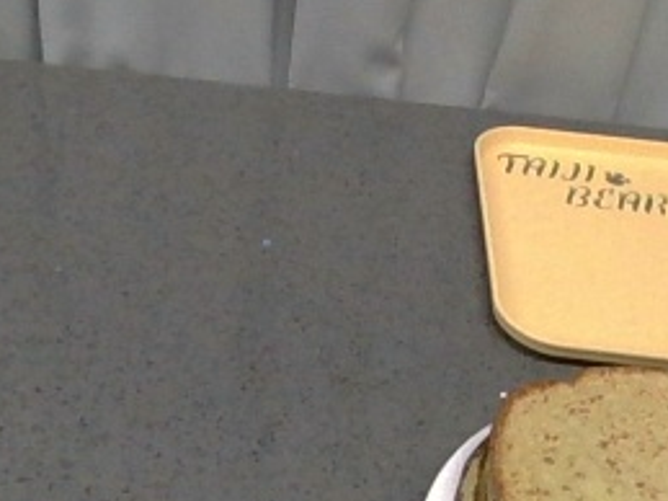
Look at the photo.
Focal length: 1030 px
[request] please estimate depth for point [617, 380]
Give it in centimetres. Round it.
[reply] 41 centimetres
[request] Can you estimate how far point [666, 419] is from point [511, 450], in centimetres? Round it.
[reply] 6 centimetres
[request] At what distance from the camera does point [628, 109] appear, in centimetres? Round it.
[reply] 75 centimetres
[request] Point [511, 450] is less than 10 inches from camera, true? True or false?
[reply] false
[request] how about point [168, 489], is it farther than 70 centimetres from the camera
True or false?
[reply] false
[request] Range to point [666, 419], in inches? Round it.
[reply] 16 inches
